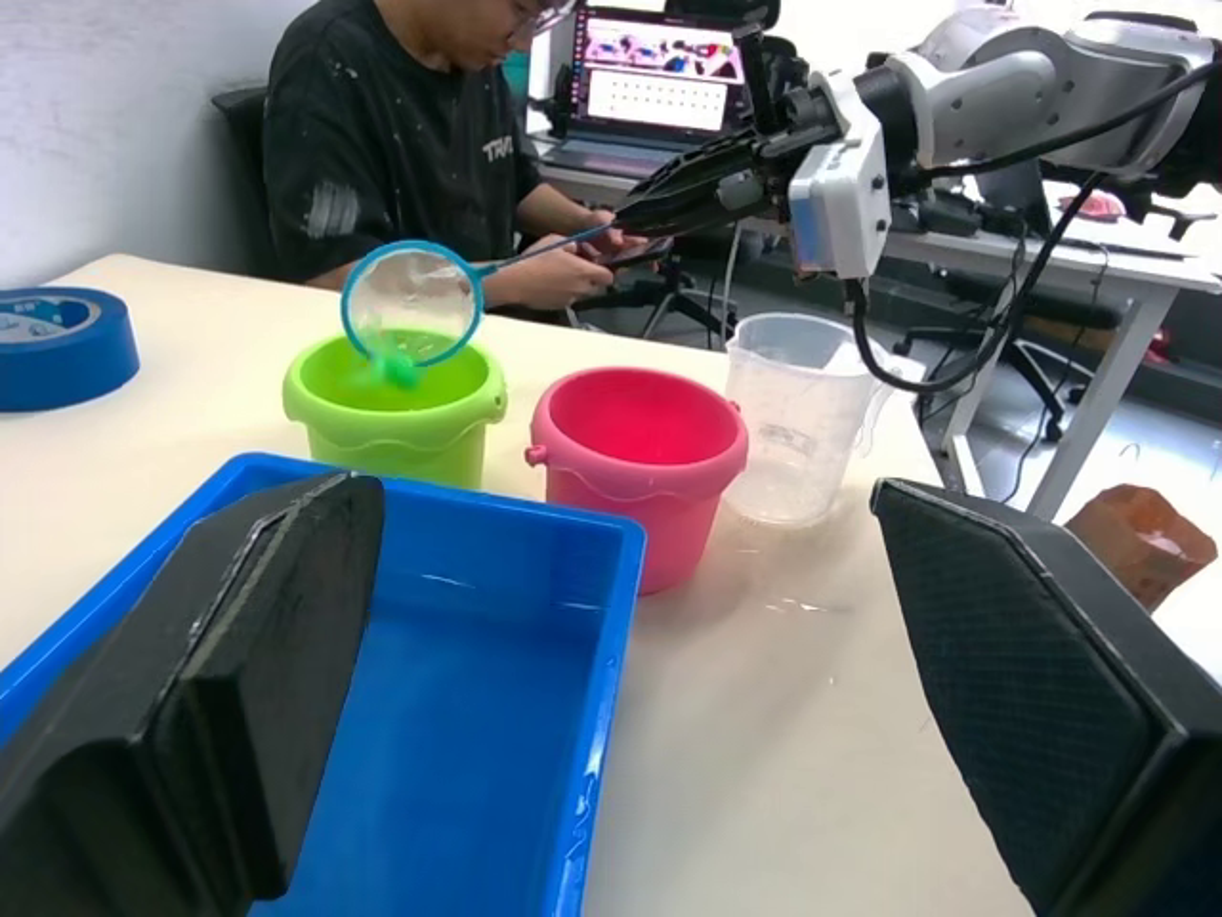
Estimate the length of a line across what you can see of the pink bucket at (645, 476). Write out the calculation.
Real span ≈ 10.2 cm
Edges: (534, 423), (715, 510)
Span in pixels = √((715 - 534)² + (510 - 423)²) = 201 px
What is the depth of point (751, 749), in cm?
32.5
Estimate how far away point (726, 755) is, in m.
0.321
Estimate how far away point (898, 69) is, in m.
0.328
